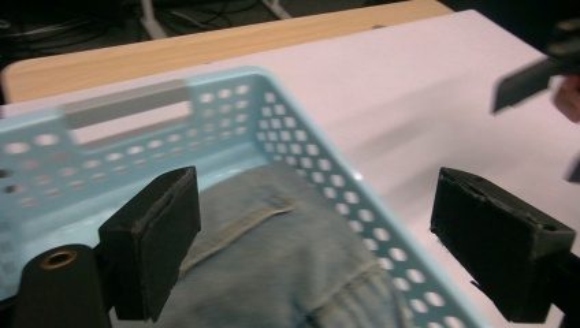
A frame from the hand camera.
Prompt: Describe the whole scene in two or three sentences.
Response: A light blue plastic basket with round holes sits on a table with a whitish surface and a wooden edge, and a piece of faded blue denim lies inside it. Two black gripper jaws are in the foreground, and part of another dark device shows at the right edge. Cables can be seen in the dark area behind the table.

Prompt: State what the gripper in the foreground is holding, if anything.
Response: The gripper's jaws are open and it isn't holding anything.

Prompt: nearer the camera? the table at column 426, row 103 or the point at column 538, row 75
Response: point at column 538, row 75

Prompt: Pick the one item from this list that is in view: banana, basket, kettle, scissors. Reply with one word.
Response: Basket

